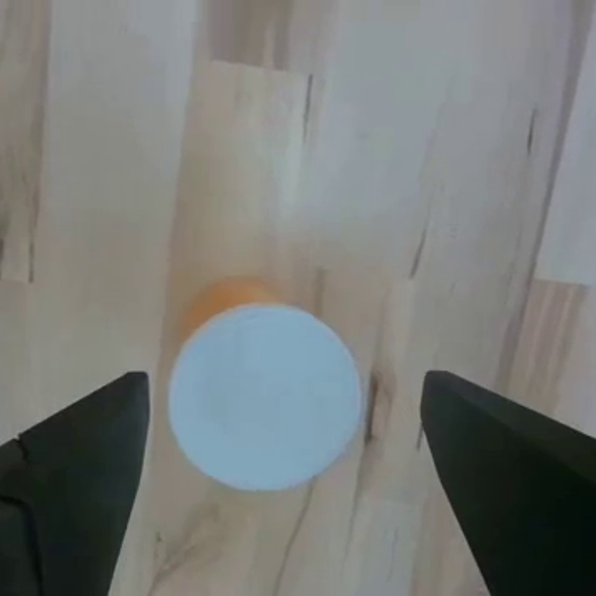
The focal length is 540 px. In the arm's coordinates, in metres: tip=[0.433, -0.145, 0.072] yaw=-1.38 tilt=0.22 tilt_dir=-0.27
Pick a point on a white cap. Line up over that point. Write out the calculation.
White cap: pixel (264, 378)
Spot straight below the gripper: (275, 370)
Error right in the picture ≈ -0.002 m
Error up in the picture ≈ -0.002 m
Picture right, in the arm's axes = (cos(yaw), sin(yaw)) = (cos(-1.38), sin(-1.38)) = (0.190, -0.982)
Picture up, in the arm's axes = (-sin(yaw), cos(yaw)) = (0.982, 0.190)
Move = error right * picture right + error up * picture up = -0.002 * (0.190, -0.982) + (-0.002) * (0.982, 0.190) = (-0.002, 0.002) m
Goal = tip + move = (0.433, -0.145) + (-0.002, 0.002) = (0.431, -0.143) m
Distance to move = sqrt((-0.002)^2 + 0.002^2) = 0.003 m
Lined up before moving (within 0.02 m)? 0.003 < 0.02, so yes
